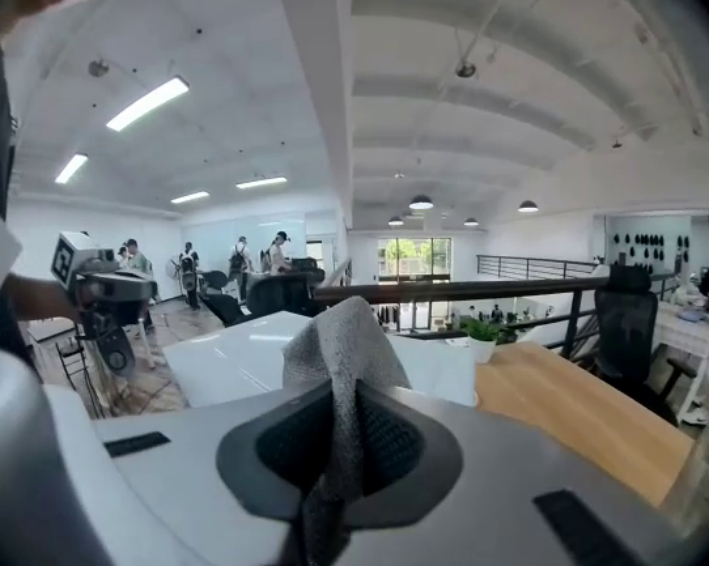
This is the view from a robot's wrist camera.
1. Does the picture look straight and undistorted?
No, it has a strong wide-angle distortion that makes straight lines curve, especially on the ceiling.
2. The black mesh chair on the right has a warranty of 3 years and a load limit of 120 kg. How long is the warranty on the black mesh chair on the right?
3 years
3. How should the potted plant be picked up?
Hold it by the white pot rather than the leaves, and keep it upright so the soil doesn't spill.
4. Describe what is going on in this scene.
A grey cloth is bunched up at the gripper in the foreground, in front of a white table and a wooden surface. Behind it is a bright, white-walled workspace with a dark railing, and several people are standing on the left side of the room.
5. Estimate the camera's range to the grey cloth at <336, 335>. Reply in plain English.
The estimated depth of the grey cloth at <336, 335> from the camera is 0.11 m.
